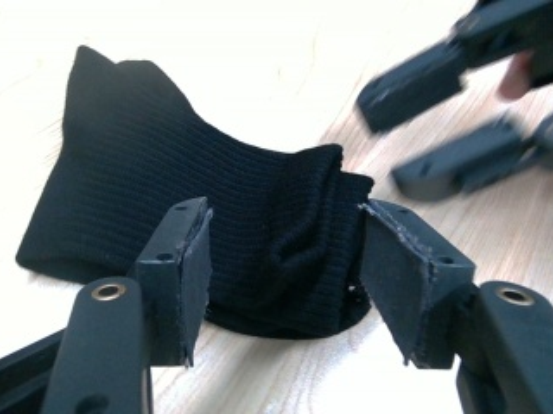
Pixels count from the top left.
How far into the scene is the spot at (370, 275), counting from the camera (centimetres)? 9.9
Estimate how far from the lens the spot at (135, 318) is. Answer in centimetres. 6.1
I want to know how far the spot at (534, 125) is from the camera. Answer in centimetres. 24.3
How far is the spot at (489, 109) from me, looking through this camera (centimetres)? 24.6
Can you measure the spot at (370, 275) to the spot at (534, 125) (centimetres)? 21.0
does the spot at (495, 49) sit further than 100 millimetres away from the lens yes
